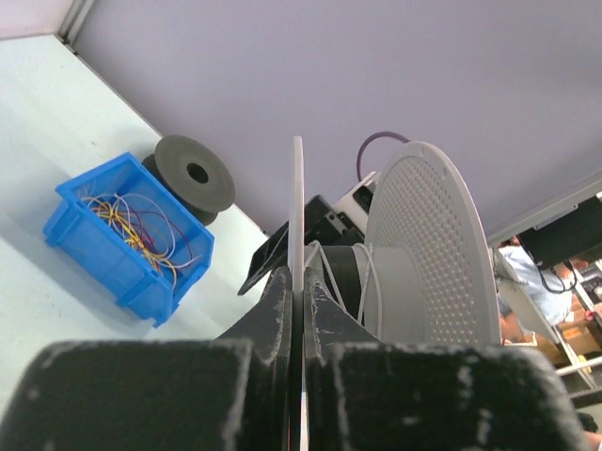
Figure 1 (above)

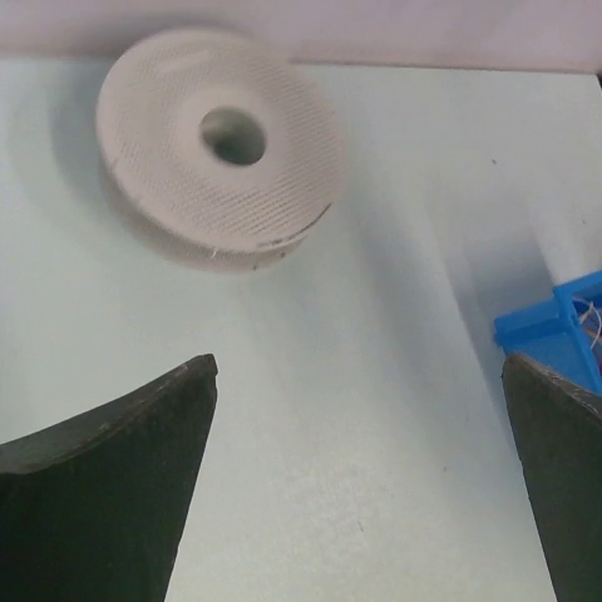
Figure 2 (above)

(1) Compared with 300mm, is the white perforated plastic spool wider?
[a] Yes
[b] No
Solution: b
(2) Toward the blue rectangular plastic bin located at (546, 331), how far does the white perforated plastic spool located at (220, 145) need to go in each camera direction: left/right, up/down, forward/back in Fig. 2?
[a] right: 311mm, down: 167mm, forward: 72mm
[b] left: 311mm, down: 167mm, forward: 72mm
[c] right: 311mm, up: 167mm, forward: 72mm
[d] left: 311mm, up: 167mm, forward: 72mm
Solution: a
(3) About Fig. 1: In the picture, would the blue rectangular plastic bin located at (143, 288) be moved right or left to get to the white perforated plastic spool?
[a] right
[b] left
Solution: a
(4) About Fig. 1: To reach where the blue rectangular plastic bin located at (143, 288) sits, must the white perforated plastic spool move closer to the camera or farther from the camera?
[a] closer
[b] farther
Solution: b
